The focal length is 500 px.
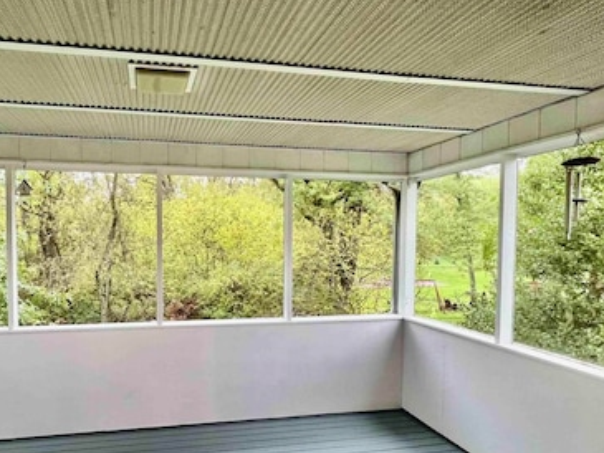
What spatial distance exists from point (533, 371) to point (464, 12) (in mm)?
2327

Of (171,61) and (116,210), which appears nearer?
(171,61)

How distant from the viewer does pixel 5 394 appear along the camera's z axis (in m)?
3.54

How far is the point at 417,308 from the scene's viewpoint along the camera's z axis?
187 inches

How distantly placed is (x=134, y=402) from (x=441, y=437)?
8.16 feet

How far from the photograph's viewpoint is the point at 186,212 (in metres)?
4.27

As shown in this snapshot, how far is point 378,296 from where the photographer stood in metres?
4.90

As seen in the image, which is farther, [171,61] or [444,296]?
[444,296]

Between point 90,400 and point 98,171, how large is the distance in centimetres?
186

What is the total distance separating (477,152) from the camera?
386 cm

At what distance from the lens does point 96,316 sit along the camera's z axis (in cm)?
398

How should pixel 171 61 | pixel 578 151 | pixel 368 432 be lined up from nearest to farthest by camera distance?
pixel 171 61 < pixel 578 151 < pixel 368 432

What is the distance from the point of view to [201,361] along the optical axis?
410 cm

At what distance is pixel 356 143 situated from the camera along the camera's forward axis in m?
4.24

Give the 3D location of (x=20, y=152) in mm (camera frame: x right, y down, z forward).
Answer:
(-2175, -570, 3636)

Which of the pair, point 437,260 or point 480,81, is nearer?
point 480,81

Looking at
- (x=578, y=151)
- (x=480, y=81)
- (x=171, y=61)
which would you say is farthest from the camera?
(x=578, y=151)

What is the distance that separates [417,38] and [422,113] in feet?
4.04

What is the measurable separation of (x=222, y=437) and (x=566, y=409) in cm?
235

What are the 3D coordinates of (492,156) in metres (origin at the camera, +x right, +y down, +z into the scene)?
(1.28, -0.47, 3.70)

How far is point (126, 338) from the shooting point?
3.87 meters

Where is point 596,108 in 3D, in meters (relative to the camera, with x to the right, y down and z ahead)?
(1.54, -0.62, 2.96)

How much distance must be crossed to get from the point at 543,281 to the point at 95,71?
3054 millimetres
